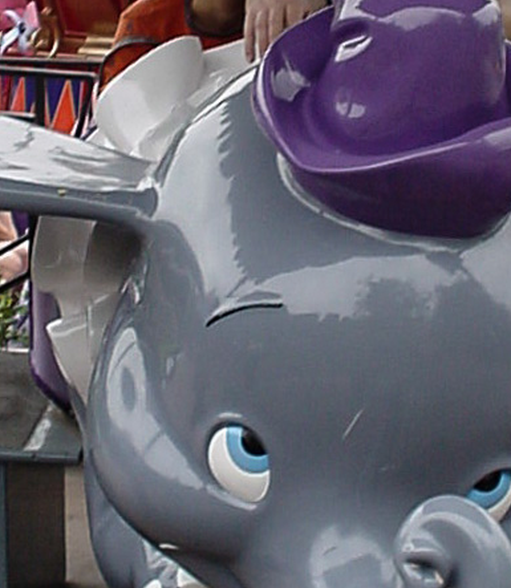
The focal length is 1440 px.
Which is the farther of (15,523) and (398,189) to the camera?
(15,523)

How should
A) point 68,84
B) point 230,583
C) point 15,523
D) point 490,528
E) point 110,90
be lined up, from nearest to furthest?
1. point 490,528
2. point 230,583
3. point 110,90
4. point 15,523
5. point 68,84

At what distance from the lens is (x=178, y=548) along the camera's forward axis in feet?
6.74

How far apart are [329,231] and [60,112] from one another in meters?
5.35

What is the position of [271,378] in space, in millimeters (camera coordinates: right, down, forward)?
(22, 112, 1934)

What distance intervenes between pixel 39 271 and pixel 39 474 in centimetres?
94

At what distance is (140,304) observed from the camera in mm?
2144

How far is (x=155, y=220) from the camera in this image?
212 centimetres

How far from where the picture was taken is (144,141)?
2.48 metres

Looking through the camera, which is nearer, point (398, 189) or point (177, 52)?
point (398, 189)

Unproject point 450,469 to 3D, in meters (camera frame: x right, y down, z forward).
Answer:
(0.26, 0.23, 1.93)

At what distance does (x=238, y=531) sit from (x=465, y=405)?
0.35 meters

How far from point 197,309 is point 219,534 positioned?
1.00 feet

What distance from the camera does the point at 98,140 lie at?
2.76 meters

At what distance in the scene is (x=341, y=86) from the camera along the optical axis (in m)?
1.95

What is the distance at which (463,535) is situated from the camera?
1.70 meters

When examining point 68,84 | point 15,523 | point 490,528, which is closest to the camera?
point 490,528

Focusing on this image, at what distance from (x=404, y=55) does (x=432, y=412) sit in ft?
1.56

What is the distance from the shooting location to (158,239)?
2.11 meters

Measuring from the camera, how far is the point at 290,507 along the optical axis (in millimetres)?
1930

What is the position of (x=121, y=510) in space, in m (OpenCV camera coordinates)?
(-0.19, 0.30, 2.09)

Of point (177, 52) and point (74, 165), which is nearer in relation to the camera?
point (74, 165)

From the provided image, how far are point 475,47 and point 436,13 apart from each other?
0.07 m
